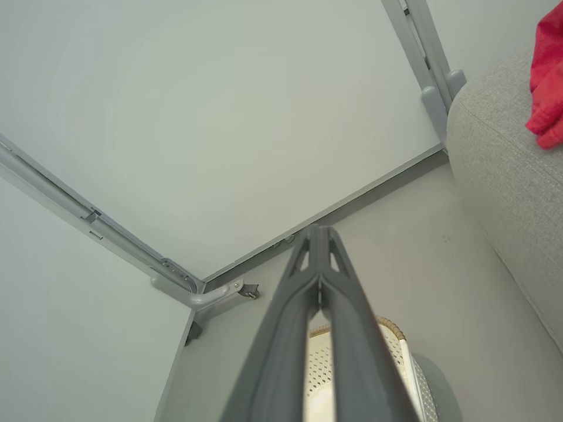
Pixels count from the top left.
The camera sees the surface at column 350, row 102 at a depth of 69.0 centimetres.
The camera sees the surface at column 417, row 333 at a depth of 52.0 centimetres.
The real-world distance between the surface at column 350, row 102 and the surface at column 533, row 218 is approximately 53.6 centimetres.
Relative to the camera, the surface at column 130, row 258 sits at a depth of 88.2 centimetres.
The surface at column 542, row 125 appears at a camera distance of 21.7 centimetres.
